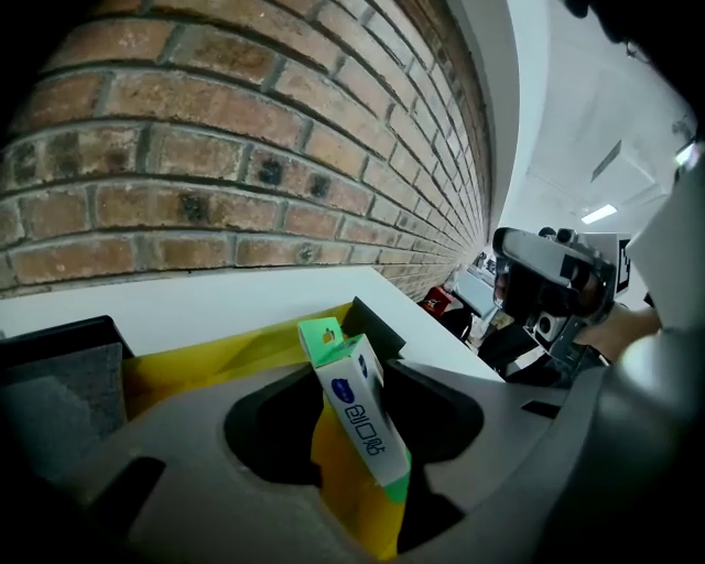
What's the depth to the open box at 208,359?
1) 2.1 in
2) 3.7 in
2) 3.7 in
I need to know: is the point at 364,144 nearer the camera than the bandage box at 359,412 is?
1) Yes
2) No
2) No
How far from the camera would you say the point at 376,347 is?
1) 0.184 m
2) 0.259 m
1) 0.184 m
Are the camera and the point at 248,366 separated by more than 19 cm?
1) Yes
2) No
2) No
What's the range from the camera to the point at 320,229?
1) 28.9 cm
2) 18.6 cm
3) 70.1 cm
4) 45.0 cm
1) 28.9 cm
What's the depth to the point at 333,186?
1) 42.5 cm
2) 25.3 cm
2) 25.3 cm
